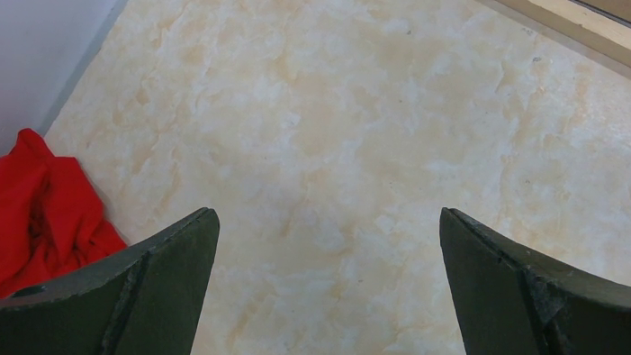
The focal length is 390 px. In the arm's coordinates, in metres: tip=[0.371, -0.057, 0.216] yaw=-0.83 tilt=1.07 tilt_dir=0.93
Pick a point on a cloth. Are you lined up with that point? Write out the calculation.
Cloth: pixel (25, 228)
Going straight down, the gripper lands at: (400, 229)
Error right in the picture ≈ -0.350 m
Error up in the picture ≈ -0.001 m
Picture right, in the arm's axes = (cos(yaw), sin(yaw)) = (cos(-0.83), sin(-0.83)) = (0.675, -0.738)
Picture up, in the arm's axes = (-sin(yaw), cos(yaw)) = (0.738, 0.675)
Move = error right × picture right + error up × picture up = -0.350 × (0.675, -0.738) + (-0.001) × (0.738, 0.675) = (-0.237, 0.258) m
Goal = tip + move = (0.371, -0.057) + (-0.237, 0.258) = (0.134, 0.201) m
Distance to move = √((-0.237)² + 0.258²) = 0.350 m
Lined up (within 0.02 m)? 0.350 ≥ 0.02, so no
